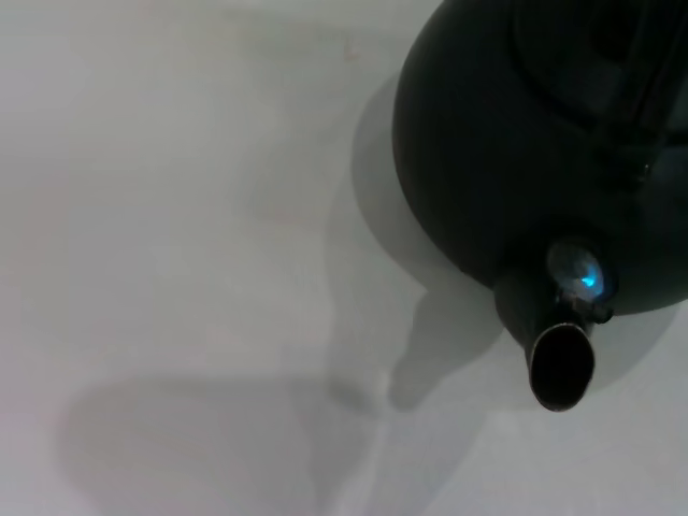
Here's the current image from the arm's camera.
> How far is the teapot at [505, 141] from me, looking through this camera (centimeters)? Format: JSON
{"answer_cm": 18.3}
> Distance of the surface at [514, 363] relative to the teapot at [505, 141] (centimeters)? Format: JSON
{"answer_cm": 8.3}
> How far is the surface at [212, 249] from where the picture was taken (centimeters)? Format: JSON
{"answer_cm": 24.8}
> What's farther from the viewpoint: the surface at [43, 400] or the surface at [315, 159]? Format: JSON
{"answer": "surface at [315, 159]"}
